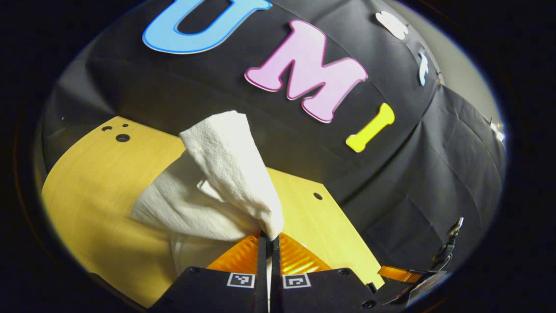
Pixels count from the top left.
**Question:** What's farther from the viewpoint: the spot at <351, 104> or the spot at <327, 171>?
**Answer:** The spot at <327, 171>

**Question:** Give the depth of the spot at <240, 183> relative to the camera.
**Answer:** About 10.8 cm

**Question:** The spot at <355, 60> or the spot at <154, 213>, which one's closer?
**Answer:** The spot at <154, 213>

**Question:** depth of the spot at <207, 219>
**Answer:** About 11.9 cm

**Question:** is the spot at <284, 204> further away than 92 cm from cam
**Answer:** Nope

**Question:** How far would I have to move to get from the spot at <351, 104> to the spot at <154, 213> in a straight line?
**Answer:** About 69.5 cm

